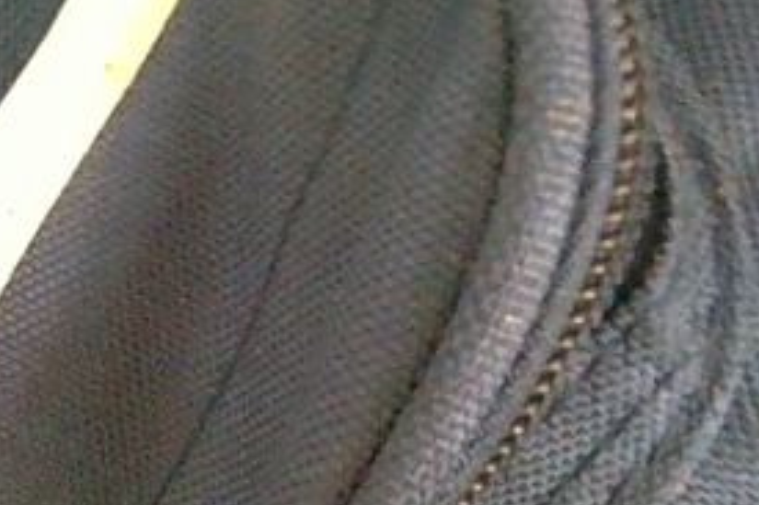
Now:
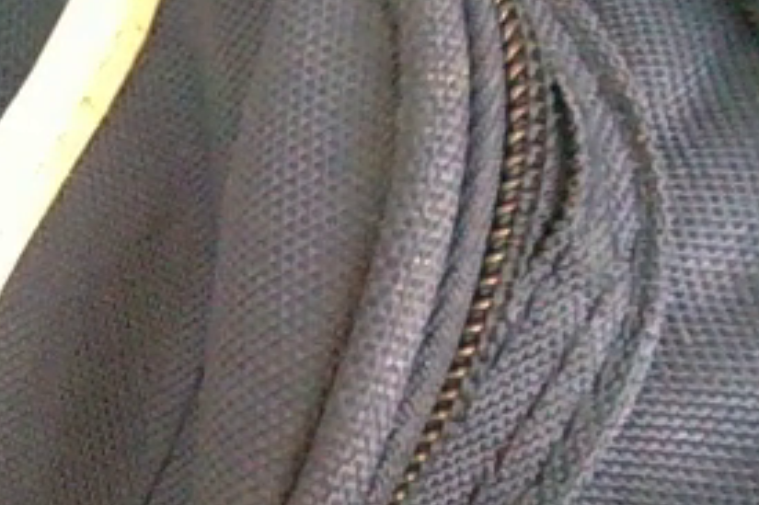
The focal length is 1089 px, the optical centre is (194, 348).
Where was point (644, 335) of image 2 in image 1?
moved
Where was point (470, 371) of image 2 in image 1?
moved
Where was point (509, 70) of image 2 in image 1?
moved
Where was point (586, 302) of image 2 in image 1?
moved
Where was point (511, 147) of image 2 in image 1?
moved
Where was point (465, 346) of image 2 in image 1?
moved
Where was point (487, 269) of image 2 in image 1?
moved
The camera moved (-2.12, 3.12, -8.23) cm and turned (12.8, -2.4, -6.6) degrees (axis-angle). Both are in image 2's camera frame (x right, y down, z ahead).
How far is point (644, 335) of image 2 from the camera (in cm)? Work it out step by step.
In image 1: it moved, so can't triangulate
Estimated depth ≈ 8.4 cm
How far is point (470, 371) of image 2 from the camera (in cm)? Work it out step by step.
In image 1: it moved, so can't triangulate
Estimated depth ≈ 8.3 cm
